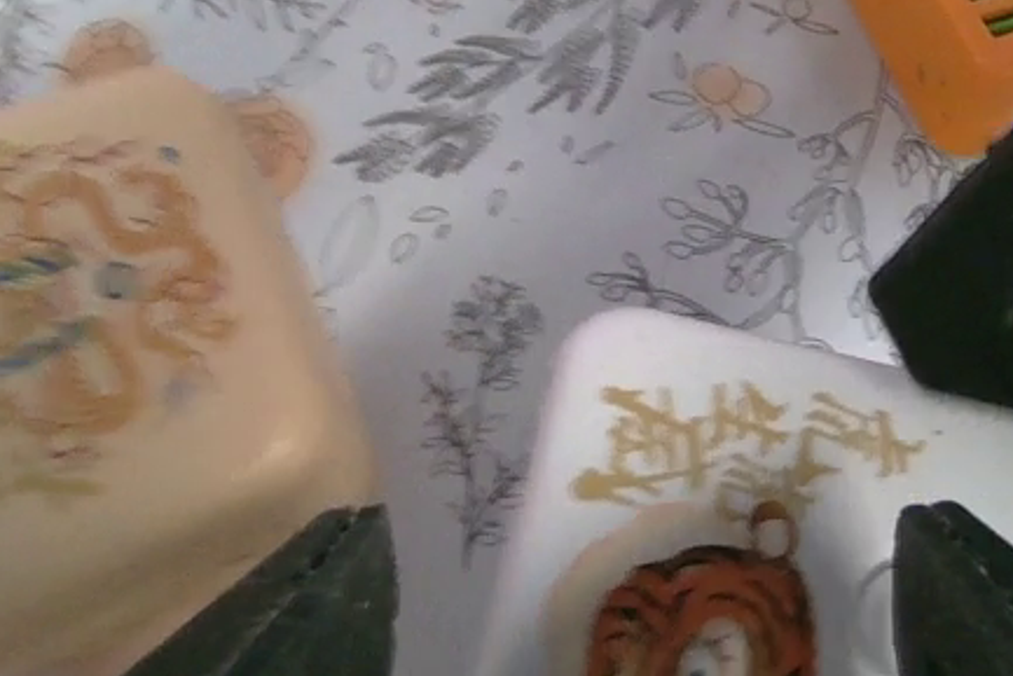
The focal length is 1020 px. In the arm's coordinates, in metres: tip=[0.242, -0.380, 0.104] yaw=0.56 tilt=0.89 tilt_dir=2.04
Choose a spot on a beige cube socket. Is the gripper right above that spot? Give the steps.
Beige cube socket: pixel (43, 419)
Going straight down, the gripper lands at: (635, 567)
Gap right in the image ≈ -0.061 m
Gap up in the image ≈ 0.015 m
Image right, in the arm's axes = (cos(yaw), sin(yaw)) = (cos(0.56), sin(0.56)) = (0.847, 0.531)
Image up, in the arm's axes = (-sin(yaw), cos(yaw)) = (-0.531, 0.847)
Move = gap right × image right + gap up × image up = -0.061 × (0.847, 0.531) + 0.015 × (-0.531, 0.847) = (-0.060, -0.020) m
Goal = tip + move = (0.242, -0.380) + (-0.060, -0.020) = (0.182, -0.400) m
Length of the move = √((-0.060)² + (-0.020)²) = 0.063 m
Lined up (within 0.02 m)? 0.063 ≥ 0.02, so no
